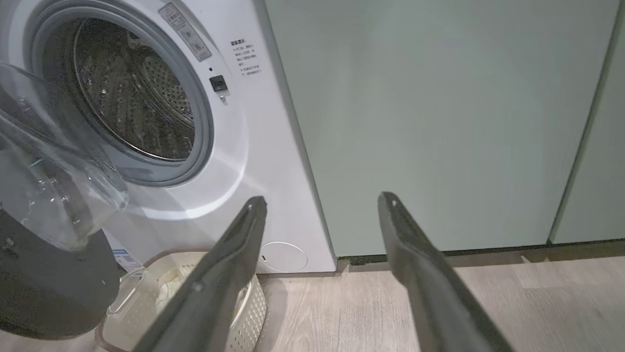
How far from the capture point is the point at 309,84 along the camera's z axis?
1.234 ft

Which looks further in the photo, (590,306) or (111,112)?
(111,112)

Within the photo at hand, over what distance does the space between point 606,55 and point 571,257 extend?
451mm

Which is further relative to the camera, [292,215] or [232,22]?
[292,215]

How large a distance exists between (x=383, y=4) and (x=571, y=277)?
636 millimetres

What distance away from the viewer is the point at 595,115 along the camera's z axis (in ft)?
1.128

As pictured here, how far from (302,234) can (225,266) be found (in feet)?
1.629

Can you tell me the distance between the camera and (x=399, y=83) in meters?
0.358

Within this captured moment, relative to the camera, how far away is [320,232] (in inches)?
21.87

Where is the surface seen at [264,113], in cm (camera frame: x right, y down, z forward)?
(-7.2, -9.3, 41.2)

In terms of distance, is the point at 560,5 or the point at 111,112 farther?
the point at 111,112

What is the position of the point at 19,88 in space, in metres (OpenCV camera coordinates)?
(-0.490, -0.146, 0.443)

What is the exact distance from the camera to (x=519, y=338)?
46.0cm

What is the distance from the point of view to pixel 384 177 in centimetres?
45.2

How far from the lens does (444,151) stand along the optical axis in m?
0.410

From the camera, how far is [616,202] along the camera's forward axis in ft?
1.376

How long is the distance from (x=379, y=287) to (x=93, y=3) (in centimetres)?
70.6
